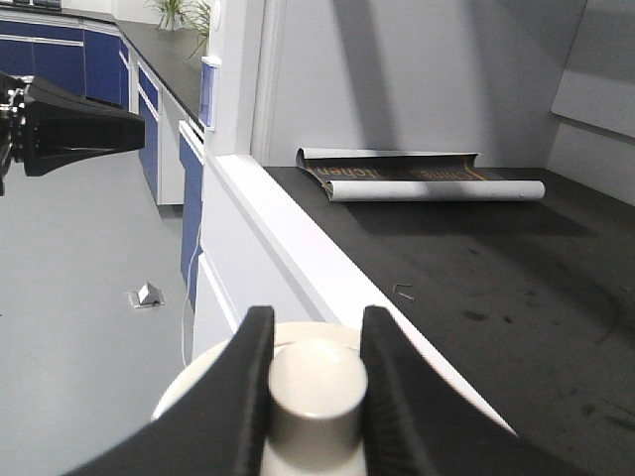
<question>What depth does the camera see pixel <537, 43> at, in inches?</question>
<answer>40.9 inches</answer>
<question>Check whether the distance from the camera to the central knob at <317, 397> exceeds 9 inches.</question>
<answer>Nope</answer>
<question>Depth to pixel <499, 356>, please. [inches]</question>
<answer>18.3 inches</answer>
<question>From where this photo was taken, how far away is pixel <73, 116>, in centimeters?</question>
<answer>31.0 centimeters</answer>
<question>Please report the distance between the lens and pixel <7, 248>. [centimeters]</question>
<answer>209.4 centimeters</answer>
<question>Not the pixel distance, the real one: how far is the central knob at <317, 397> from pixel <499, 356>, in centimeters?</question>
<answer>41.5 centimeters</answer>
